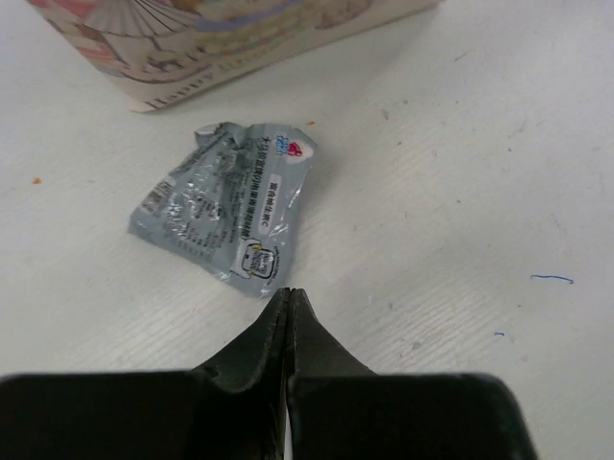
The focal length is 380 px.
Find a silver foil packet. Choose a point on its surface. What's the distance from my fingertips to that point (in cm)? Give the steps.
Where the fingertips would meet: at (292, 294), depth ≈ 14.8 cm
Silver foil packet: at (224, 211), depth ≈ 20.3 cm
Forward = object depth - fingertip depth = 20.3 - 14.8 = 5.5 cm
Right of the fingertips ≈ -4.0 cm
Down from the fingertips ≈ -3.6 cm
Straight-line distance = sqrt(forward^2 + right^2 + down^2) = sqrt(5.5^2 + (-4.0)^2 + (-3.6)^2) = 7.7 cm
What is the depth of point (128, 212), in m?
0.211
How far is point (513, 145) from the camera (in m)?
0.220
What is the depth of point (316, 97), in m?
0.224
